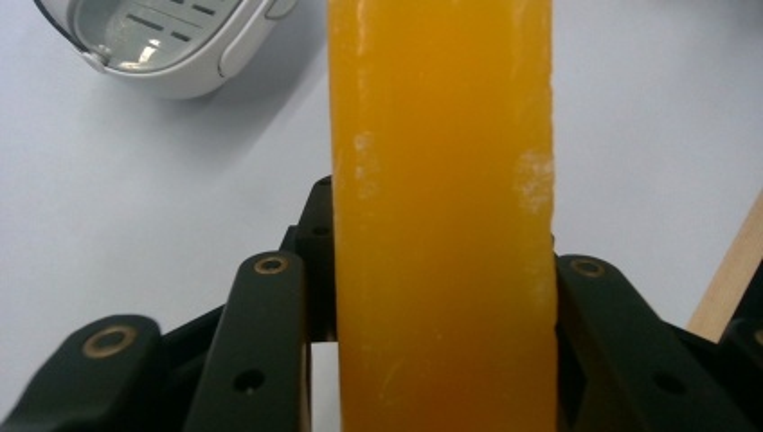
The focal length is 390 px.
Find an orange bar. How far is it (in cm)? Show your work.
Pixel: (441, 63)
Edges: (334, 218), (550, 213)
Span in the image = √((550 - 334)² + (218 - 213)²) = 216 px
Actual span ≈ 3.9 cm
Distance = focal length · actual span / span in the image = 390 · 3.9 / 216 = 7.0 cm
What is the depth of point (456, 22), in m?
0.065
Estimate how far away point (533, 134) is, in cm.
6.8
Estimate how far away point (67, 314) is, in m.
0.187
